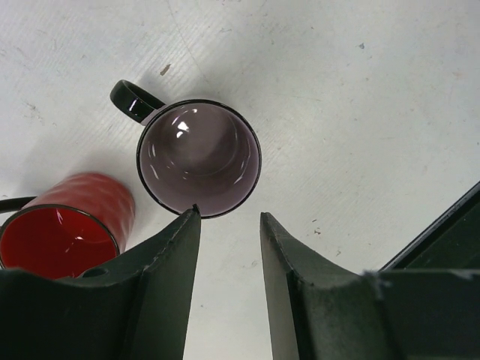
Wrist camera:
As a shutter curtain closes across the frame starting from the right, which is hidden last, the red mug at pixel (67, 230) or the mauve mug at pixel (199, 157)? -> the red mug
If the arm is centered on the red mug at pixel (67, 230) and needs to be centered on the mauve mug at pixel (199, 157), does it move left or right in the camera view? -> right
